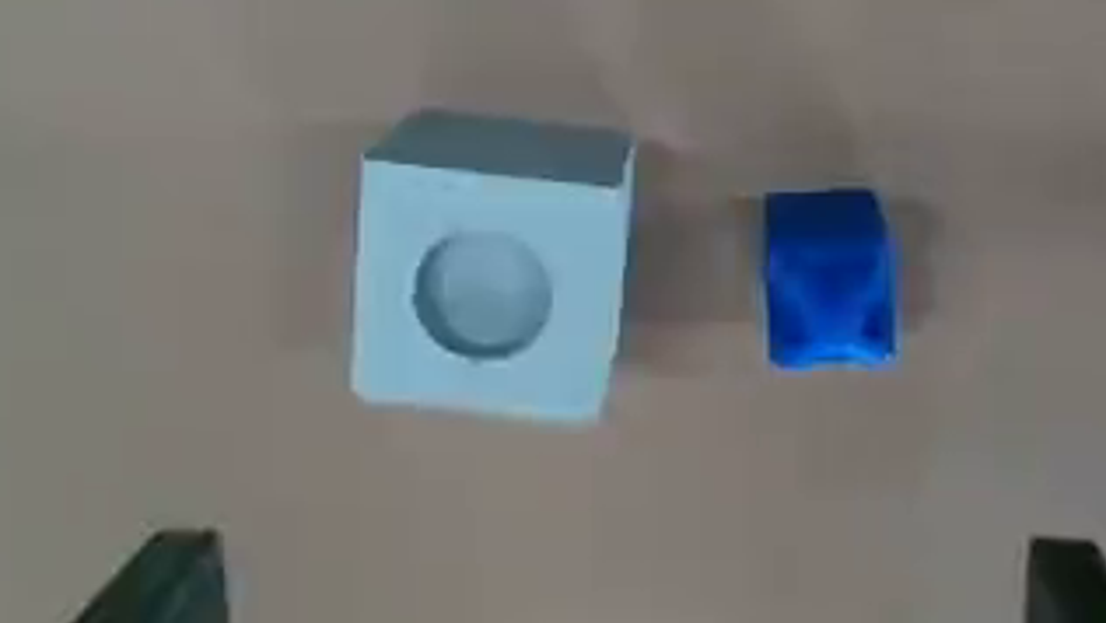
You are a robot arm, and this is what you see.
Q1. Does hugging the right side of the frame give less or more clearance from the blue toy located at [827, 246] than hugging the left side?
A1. Less.

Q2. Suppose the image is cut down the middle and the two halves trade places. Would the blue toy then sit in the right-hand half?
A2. No.

